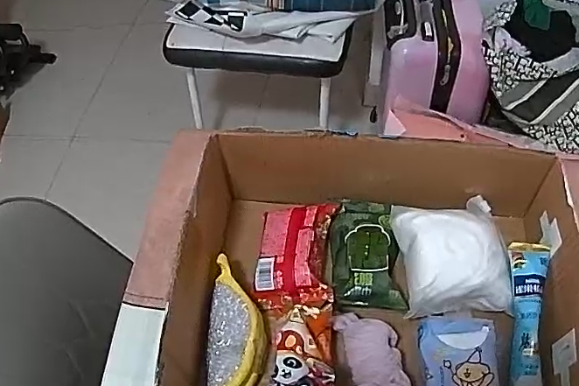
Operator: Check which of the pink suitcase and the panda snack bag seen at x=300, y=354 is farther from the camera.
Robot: The pink suitcase
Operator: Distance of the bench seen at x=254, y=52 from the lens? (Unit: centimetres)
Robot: Around 114.0 centimeters
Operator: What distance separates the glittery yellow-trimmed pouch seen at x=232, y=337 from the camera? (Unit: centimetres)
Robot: Around 44.0 centimeters
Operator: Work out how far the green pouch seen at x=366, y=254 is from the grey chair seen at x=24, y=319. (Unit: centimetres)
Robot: Around 33.0 centimeters
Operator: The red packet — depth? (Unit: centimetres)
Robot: Around 47.9 centimeters
